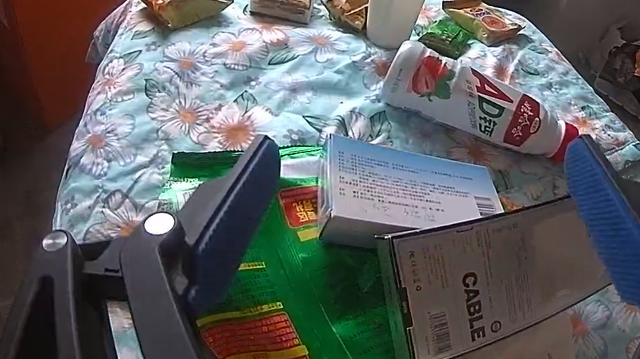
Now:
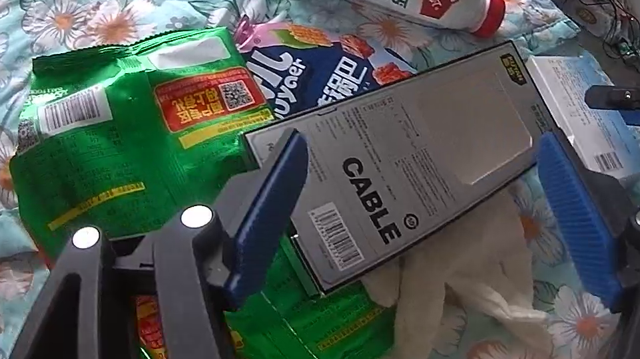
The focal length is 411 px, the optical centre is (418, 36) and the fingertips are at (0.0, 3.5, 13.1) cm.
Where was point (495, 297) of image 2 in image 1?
out of view
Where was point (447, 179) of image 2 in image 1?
[533, 296]
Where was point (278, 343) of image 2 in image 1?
out of view
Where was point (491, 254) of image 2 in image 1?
[542, 347]
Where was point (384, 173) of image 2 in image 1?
[491, 287]
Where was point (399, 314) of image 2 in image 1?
out of view
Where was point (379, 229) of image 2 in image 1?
[472, 329]
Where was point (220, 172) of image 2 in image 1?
[330, 262]
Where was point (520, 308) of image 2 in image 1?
out of view
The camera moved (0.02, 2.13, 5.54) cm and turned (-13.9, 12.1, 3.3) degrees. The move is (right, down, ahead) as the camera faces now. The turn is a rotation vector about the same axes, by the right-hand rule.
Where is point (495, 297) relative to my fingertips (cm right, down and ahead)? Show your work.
Match in image 1: out of view, so can't triangulate
Estimated depth ≈ 18.9 cm
Right of the camera ≈ 4.2 cm
Down from the camera ≈ 14.3 cm
From the fingertips = (right, down, depth) - fingertips = (4.2, 14.3, 18.9) - (0.0, 3.5, 13.1) = (4.2, 10.8, 5.8) cm
If I closed now, would that point be between the fingertips? no
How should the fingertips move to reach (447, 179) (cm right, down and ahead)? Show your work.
Match in image 1: (533, 296)
Lens distortion: too large to triangulate
Estimated depth ≈ 19.8 cm
Right of the camera ≈ 1.5 cm
Down from the camera ≈ 7.2 cm
From the fingertips = (right, down, depth) - fingertips = (1.5, 7.2, 19.8) - (0.0, 3.5, 13.1) = (1.5, 3.7, 6.7) cm
If I closed now, would that point be between the fingertips? no
